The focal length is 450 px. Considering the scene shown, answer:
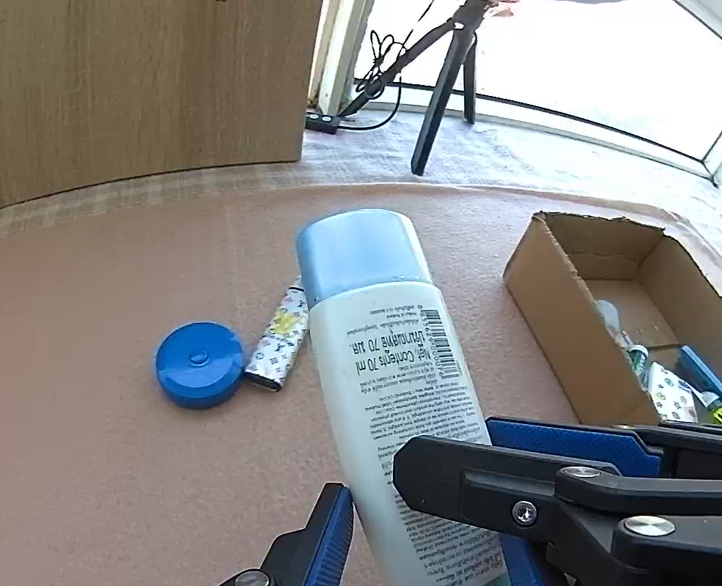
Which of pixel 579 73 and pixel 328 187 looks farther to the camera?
pixel 579 73

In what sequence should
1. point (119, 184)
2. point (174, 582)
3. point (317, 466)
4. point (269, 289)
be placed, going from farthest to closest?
point (119, 184) → point (269, 289) → point (317, 466) → point (174, 582)

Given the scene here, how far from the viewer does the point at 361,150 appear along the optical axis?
44.7cm

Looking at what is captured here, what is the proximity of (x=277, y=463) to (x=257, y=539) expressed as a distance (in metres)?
0.040

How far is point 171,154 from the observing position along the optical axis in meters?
0.361

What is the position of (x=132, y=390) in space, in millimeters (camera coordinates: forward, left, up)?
(222, 128, -48)

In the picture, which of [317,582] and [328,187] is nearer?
[317,582]

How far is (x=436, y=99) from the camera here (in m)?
0.411

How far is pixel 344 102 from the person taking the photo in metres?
0.492

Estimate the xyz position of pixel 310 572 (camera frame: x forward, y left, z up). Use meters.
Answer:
(0.074, 0.011, -0.052)

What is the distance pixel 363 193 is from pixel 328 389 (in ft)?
0.923

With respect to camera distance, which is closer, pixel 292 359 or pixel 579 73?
pixel 292 359

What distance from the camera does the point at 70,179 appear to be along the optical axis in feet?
1.091

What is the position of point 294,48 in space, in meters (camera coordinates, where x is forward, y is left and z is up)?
(0.344, 0.063, 0.211)

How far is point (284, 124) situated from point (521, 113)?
39.6 centimetres

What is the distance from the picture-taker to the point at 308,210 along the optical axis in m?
0.354

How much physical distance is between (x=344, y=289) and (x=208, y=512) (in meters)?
0.133

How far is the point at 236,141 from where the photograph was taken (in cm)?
37.7

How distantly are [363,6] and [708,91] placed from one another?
755 mm

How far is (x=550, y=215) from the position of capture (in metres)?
0.303

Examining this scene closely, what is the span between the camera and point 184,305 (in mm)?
269

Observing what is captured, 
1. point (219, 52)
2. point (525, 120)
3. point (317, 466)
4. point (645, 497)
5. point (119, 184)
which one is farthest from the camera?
point (525, 120)

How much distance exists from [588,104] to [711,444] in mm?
734
